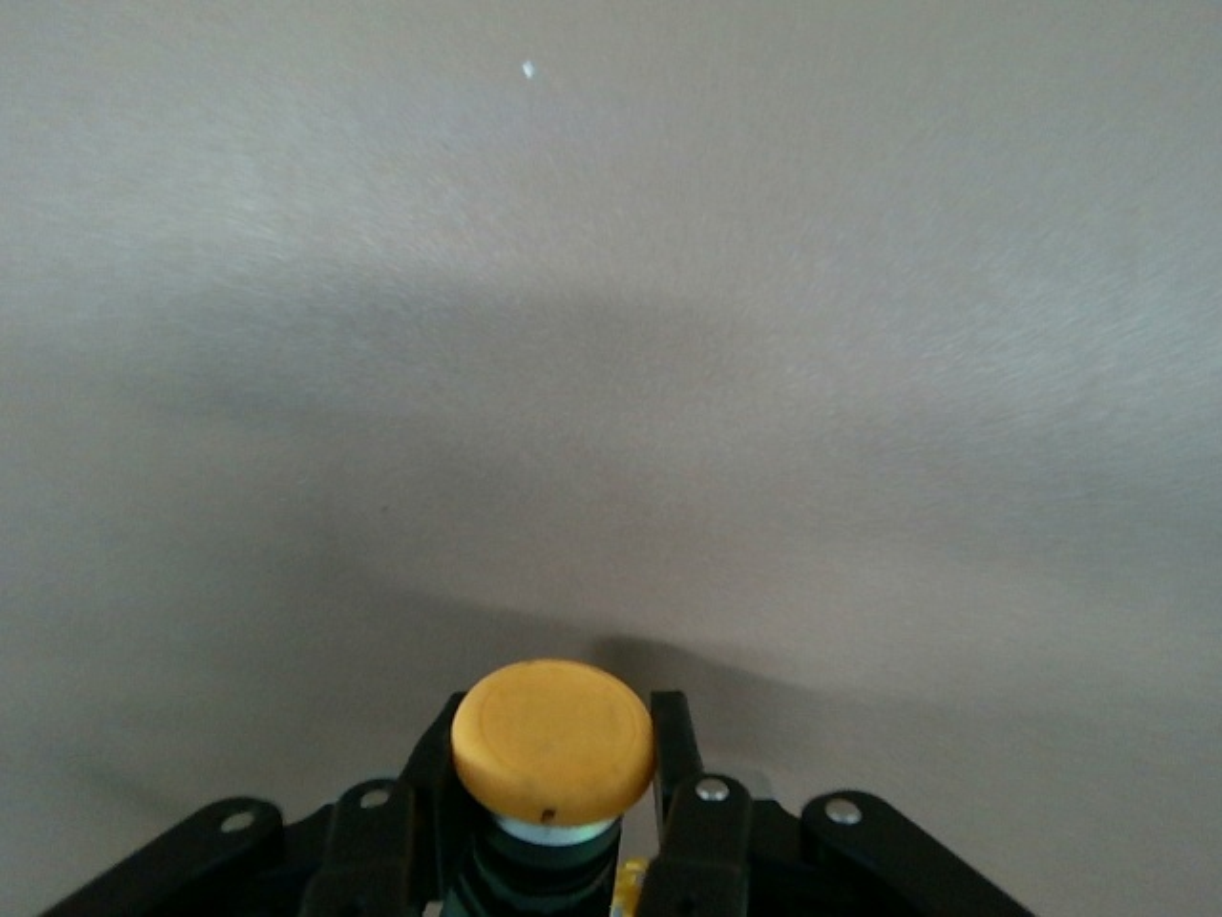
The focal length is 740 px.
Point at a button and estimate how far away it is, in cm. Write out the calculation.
Pixel: (556, 744)
Endpoints: (451, 744), (653, 744)
Span in the image = 653 - 451 = 202 px
Real span ≈ 3.6 cm
Distance = focal length × real span / span in the image = 740 × 3.6 / 202 = 13.2 cm
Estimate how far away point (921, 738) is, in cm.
17.0
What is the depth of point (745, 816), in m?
0.110
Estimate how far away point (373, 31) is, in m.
0.157
